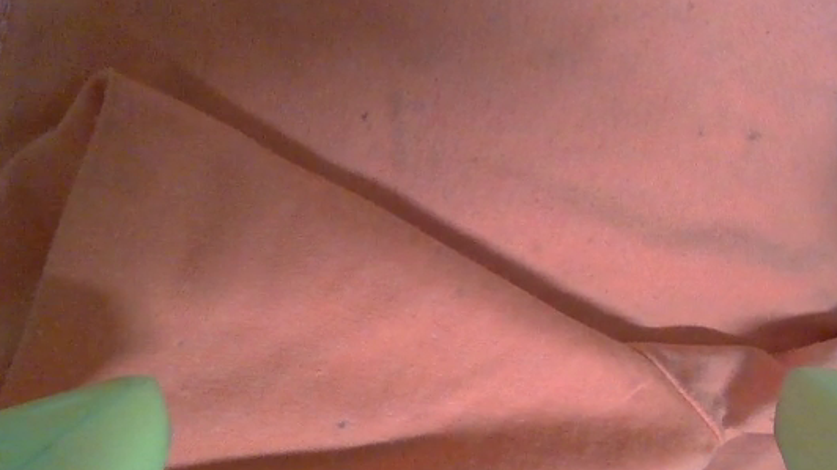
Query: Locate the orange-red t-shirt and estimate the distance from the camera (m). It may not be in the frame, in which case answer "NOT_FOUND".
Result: (501, 35), 0.157m
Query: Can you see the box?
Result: No
